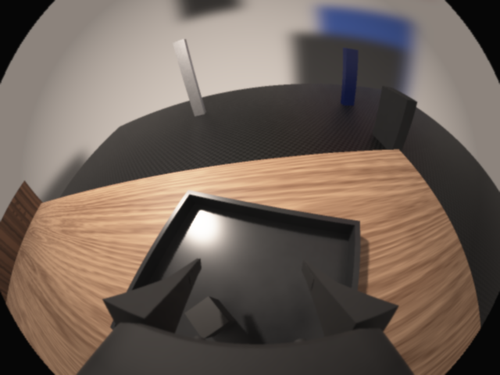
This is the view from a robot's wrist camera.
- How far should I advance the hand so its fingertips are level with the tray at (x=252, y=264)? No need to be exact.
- 44 millimetres.
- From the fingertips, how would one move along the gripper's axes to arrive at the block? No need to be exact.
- 36 millimetres to the left; 46 millimetres down; 20 millimetres back.
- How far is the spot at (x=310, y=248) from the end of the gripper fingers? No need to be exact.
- 83 millimetres.
